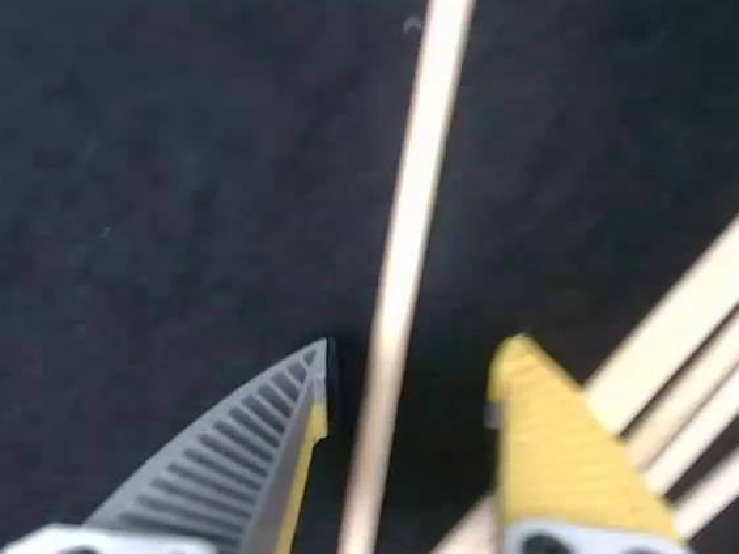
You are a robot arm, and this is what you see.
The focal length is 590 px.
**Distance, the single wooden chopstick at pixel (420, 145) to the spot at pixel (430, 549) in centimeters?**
10.1 centimeters

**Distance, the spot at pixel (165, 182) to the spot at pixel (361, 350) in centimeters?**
6.0 centimeters

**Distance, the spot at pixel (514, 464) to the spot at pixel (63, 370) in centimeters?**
10.8 centimeters

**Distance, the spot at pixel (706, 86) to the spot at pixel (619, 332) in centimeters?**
5.8 centimeters

